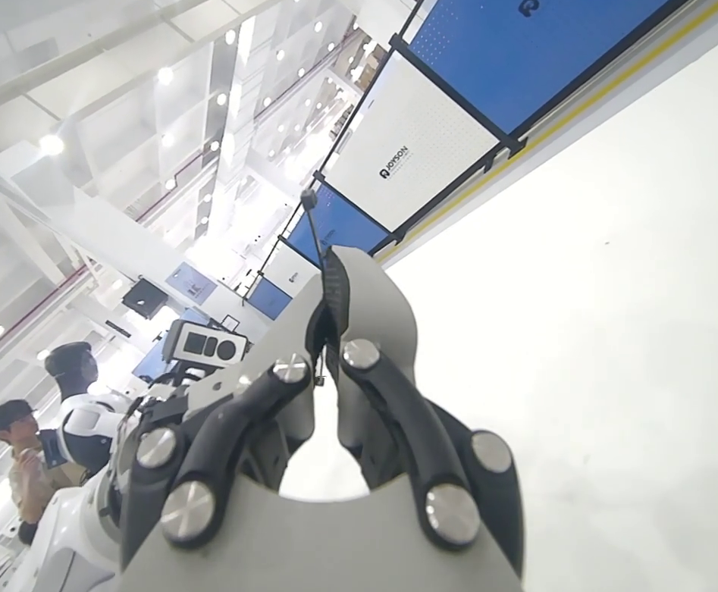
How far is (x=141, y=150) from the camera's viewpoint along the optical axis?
12.510 ft

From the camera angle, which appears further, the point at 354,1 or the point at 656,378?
the point at 354,1

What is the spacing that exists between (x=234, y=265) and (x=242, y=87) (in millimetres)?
2669

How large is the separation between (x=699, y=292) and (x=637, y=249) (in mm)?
63

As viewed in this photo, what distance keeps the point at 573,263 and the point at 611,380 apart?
122 millimetres

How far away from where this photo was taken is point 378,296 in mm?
106

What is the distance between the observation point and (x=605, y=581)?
0.167 m

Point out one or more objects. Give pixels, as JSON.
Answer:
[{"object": "zip tie", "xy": [315, 220]}]

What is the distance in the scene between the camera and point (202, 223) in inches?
215.80

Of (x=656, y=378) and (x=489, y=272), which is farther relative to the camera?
(x=489, y=272)

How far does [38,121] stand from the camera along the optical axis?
2.357m

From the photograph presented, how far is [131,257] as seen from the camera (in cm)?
301.0

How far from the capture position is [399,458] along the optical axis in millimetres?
75

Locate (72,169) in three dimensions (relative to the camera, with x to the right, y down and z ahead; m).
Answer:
(-2.872, -1.276, 3.187)

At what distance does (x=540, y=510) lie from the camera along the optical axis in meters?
0.210

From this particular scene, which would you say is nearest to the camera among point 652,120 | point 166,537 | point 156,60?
point 166,537

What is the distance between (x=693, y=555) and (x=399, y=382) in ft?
0.539

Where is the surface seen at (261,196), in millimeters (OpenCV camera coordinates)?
(-1665, -1708, 5578)
